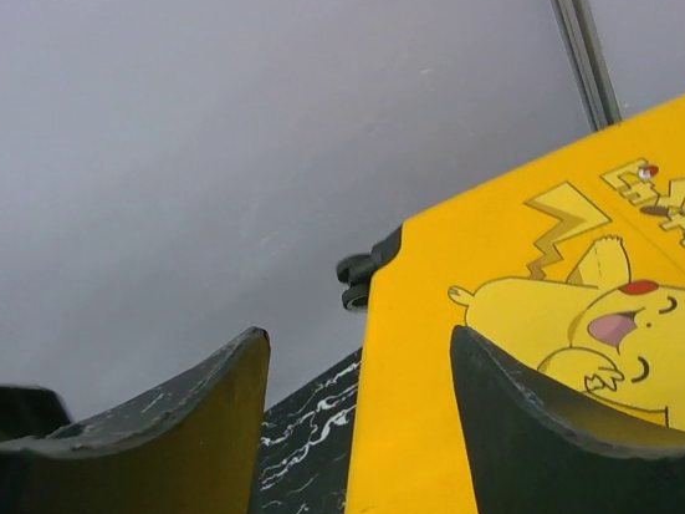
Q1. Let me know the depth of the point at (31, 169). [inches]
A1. 22.6 inches

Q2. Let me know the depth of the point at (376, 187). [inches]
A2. 26.4 inches

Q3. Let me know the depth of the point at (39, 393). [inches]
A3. 11.2 inches

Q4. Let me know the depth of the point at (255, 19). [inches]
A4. 21.5 inches

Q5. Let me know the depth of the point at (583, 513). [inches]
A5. 2.3 inches

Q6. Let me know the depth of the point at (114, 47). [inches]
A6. 21.0 inches

